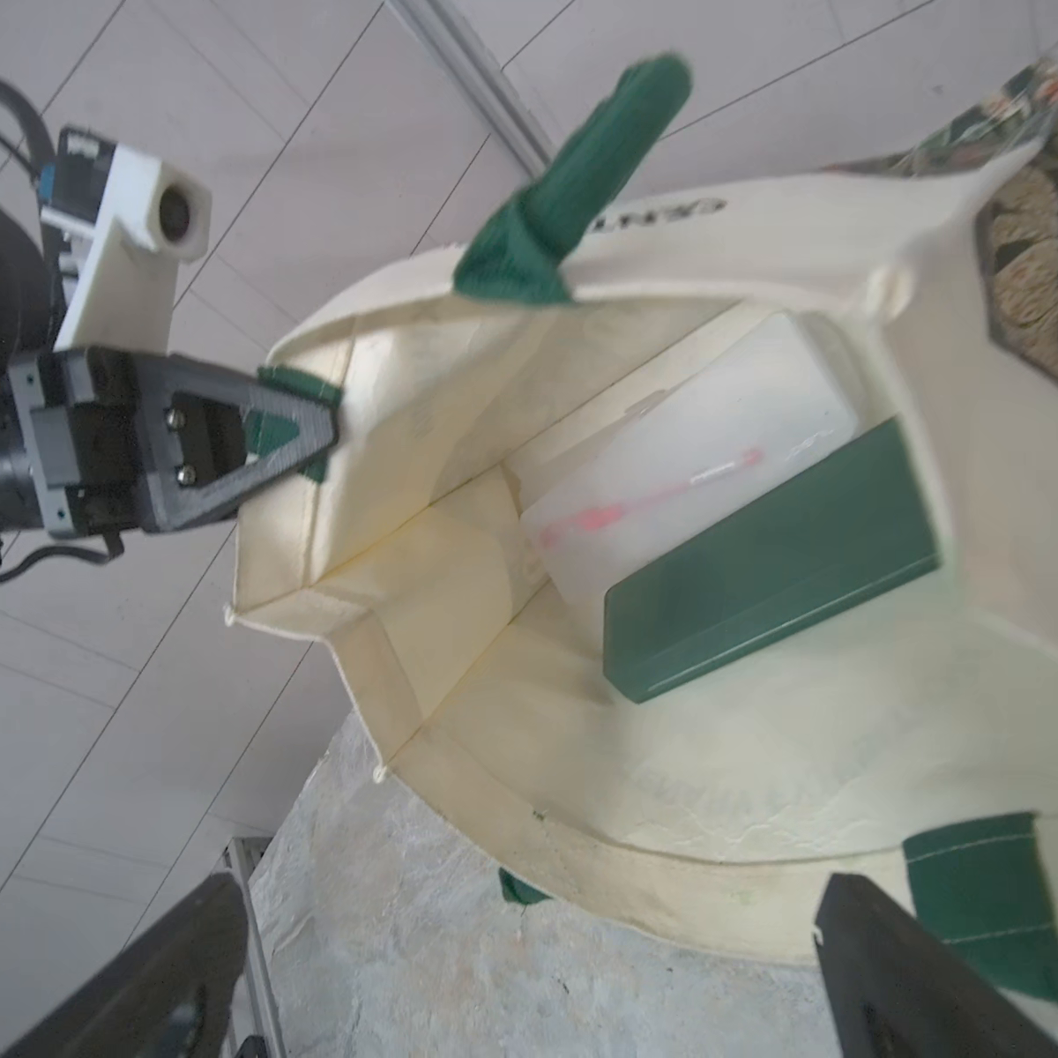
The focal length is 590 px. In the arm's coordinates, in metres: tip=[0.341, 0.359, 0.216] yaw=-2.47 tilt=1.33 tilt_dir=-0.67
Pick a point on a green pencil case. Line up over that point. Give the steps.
Green pencil case: at (773, 567)
Going straight down, the gripper lands at: (932, 1047)
Offset right in the picture: about 0.015 m, after correcting for the viewing angle (in raw pixels, the point is left of the landing spot)
Offset up in the picture: about 0.158 m
Picture right, in the arm's axes = (cos(yaw), sin(yaw)) = (cos(-2.47), sin(-2.47)) = (-0.783, -0.622)
Picture up, in the arm's axes = (-sin(yaw), cos(yaw)) = (0.622, -0.783)
Move = offset right * picture right + offset up * picture up = 0.015 * (-0.783, -0.622) + 0.158 * (0.622, -0.783) = (0.087, -0.133) m
Target = tip + move = (0.341, 0.359) + (0.087, -0.133) = (0.428, 0.226) m
Length of the move = sqrt(0.087^2 + (-0.133)^2) = 0.159 m
Lined up already (within 0.02 m)? 0.159 >= 0.02, so no
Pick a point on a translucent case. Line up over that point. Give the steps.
Translucent case: at (681, 439)
Going straight down, the gripper lands at: (932, 1047)
Offset right in the picture: about 0.001 m
Offset up in the picture: about 0.228 m
Picture right, in the arm's axes = (cos(yaw), sin(yaw)) = (cos(-2.47), sin(-2.47)) = (-0.783, -0.622)
Picture up, in the arm's axes = (-sin(yaw), cos(yaw)) = (0.622, -0.783)
Move = offset right * picture right + offset up * picture up = 0.001 * (-0.783, -0.622) + 0.228 * (0.622, -0.783) = (0.141, -0.179) m
Target = tip + move = (0.341, 0.359) + (0.141, -0.179) = (0.482, 0.180) m
Length of the move = sqrt(0.141^2 + (-0.179)^2) = 0.228 m
Lined up already (within 0.02 m)? 0.228 >= 0.02, so no
